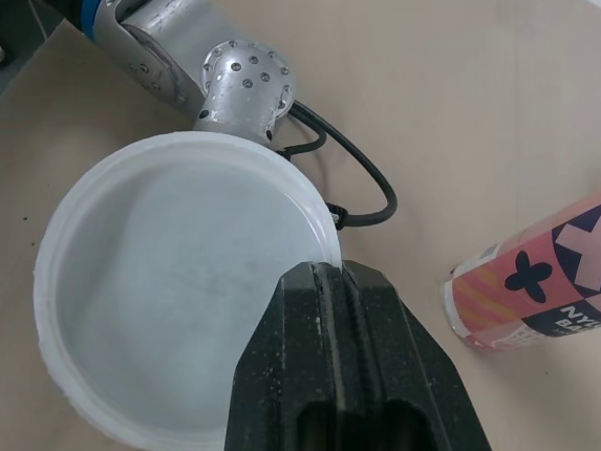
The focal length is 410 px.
the round white plastic lid located at (167, 297) depth (from camera): 10.3 cm.
estimated 3D distance, the round white plastic lid located at (167, 297) to the upright tube located at (542, 262): 19.5 cm.
greater camera distance (the spot at (179, 244), the spot at (168, 449)): The spot at (179, 244).
depth reading for the upright tube located at (542, 262): 21.4 cm.
